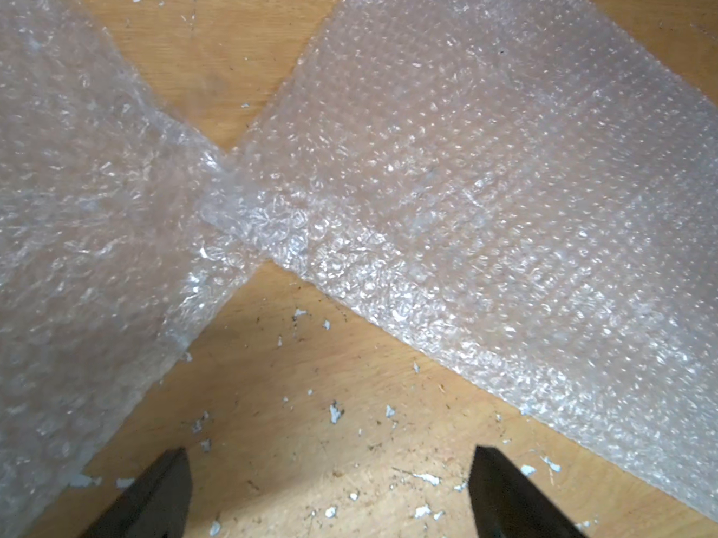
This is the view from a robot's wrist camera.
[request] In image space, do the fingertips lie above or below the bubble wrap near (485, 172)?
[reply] Below.
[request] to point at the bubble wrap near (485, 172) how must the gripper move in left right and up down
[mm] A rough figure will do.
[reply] 104 mm right and 30 mm up.
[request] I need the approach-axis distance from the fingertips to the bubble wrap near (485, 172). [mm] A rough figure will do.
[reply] Around 161 mm.
